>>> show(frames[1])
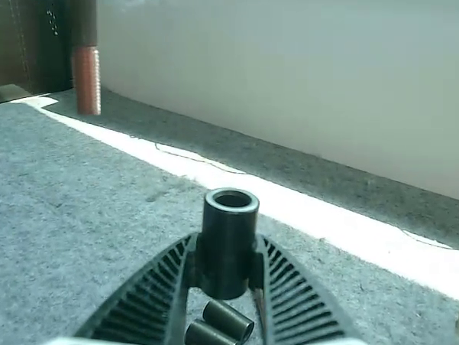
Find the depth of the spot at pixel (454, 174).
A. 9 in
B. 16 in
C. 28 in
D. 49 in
B.
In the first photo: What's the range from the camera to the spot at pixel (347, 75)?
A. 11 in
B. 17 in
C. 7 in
B.
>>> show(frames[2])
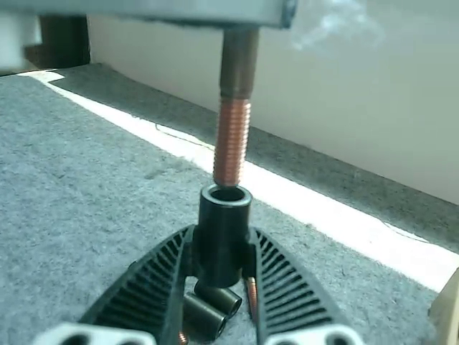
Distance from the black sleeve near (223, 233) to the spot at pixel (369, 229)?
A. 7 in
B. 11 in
B.
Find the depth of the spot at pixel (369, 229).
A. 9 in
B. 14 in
B.
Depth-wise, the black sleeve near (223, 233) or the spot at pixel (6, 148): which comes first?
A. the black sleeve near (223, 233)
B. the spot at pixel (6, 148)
A.
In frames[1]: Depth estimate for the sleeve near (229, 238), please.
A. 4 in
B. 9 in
A.
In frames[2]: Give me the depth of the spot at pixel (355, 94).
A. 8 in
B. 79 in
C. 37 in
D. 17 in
D.
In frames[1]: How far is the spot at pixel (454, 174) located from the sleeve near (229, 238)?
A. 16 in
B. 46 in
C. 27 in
A.
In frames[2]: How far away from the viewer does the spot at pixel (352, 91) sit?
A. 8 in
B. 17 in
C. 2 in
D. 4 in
B.
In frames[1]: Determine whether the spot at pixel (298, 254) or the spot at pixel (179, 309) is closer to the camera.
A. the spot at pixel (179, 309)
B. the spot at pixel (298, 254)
A.
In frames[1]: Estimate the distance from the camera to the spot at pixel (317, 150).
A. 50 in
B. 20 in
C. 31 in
B.
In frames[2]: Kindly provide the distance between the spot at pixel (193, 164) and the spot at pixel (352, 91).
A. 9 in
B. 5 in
A.
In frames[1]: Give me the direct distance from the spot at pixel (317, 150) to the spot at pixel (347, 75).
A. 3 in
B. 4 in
B.
